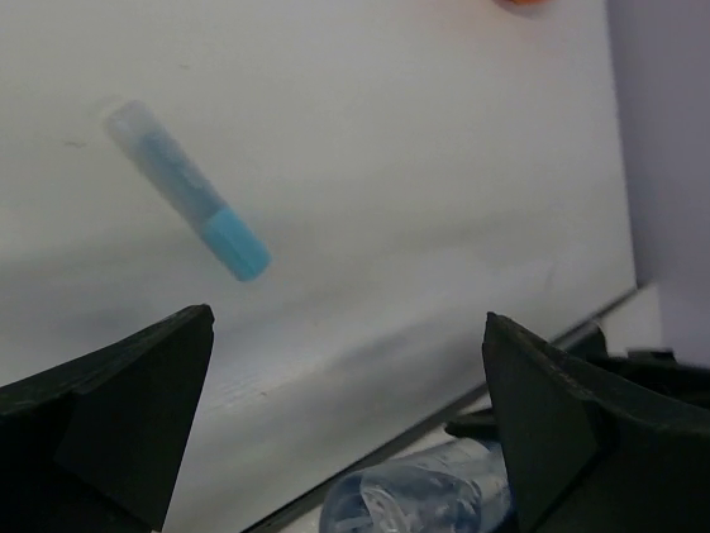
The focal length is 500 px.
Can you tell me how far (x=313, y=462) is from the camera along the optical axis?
13.39 inches

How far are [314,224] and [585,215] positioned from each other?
421 millimetres

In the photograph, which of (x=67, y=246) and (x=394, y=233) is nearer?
(x=67, y=246)

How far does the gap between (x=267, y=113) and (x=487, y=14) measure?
295mm

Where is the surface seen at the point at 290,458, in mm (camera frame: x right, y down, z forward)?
(-43, 127, 329)

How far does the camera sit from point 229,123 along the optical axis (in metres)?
0.306

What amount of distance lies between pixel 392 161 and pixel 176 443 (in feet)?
1.018

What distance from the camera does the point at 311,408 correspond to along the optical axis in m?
0.341

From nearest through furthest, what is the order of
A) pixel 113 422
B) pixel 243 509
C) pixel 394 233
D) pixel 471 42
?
1. pixel 113 422
2. pixel 243 509
3. pixel 394 233
4. pixel 471 42

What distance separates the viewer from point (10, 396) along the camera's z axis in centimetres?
8.1

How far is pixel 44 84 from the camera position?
9.53 inches

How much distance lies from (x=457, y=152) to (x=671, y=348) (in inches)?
20.24

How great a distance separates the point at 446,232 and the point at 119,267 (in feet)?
0.889

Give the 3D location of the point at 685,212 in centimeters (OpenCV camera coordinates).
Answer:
(45.7, -7.5, 67.2)

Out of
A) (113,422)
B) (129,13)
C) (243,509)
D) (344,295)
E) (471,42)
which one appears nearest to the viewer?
(113,422)

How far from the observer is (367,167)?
380 millimetres

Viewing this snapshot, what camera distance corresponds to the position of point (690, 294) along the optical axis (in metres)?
0.692

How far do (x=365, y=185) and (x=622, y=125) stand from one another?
20.40 inches

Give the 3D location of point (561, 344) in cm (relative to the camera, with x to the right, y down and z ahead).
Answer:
(23.6, 9.0, 56.3)

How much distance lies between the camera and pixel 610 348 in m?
0.628

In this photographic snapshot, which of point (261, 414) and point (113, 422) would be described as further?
point (261, 414)

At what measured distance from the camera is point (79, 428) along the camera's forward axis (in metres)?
0.083

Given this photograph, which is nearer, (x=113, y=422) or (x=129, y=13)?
(x=113, y=422)
